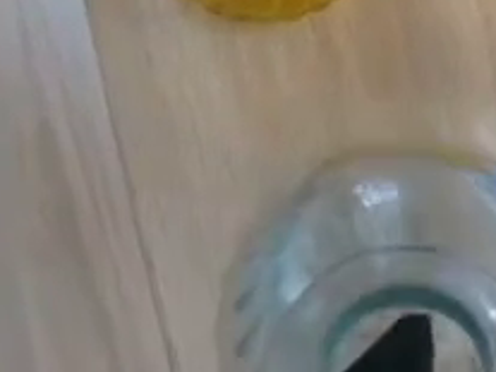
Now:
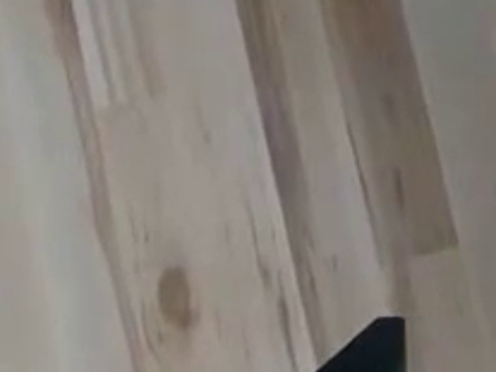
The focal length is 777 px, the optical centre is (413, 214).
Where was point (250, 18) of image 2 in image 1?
out of view
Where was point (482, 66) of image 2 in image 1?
[3, 311]
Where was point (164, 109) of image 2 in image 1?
out of view
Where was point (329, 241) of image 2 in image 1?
out of view
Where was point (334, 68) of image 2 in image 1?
out of view
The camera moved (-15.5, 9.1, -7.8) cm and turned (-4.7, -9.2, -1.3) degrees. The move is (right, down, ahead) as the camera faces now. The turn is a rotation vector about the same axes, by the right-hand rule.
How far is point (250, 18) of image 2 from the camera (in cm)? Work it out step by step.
In image 1: out of view, so can't triangulate
Estimated depth ~ 42.5 cm
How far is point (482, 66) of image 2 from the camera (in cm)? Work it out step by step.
In image 1: (3, 311)
Lens distortion: small
With the camera's turn undone = (3, 311) rotated by (4.7, 9.2, 1.3) degrees = (152, 235)
Disparity in x = 152 - 482 = -330 px
Pixels from centre = 152 - 413 = -261 px
Depth = (focal length * move right - pixels from centre * move ahead) / disparity = (777 * (-15.5) - (-261) * (-7.8)) / (-330) = (-12043.5 - 2035.8) / (-330) = -14079.3 / (-330) = 42.7 cm
